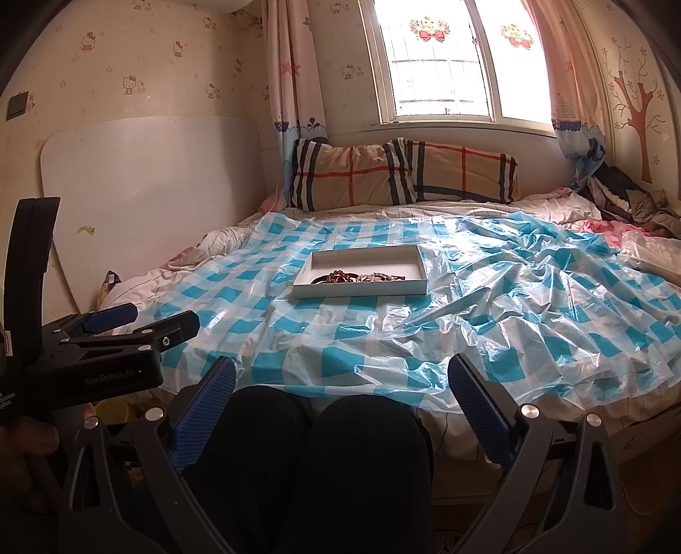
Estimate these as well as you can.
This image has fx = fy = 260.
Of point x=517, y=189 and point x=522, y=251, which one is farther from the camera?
Point x=517, y=189
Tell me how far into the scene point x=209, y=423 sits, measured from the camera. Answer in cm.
8.4 centimetres
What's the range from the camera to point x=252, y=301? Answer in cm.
58.8 centimetres
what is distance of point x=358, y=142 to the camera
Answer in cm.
130.3 centimetres
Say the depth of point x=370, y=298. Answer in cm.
54.8 centimetres
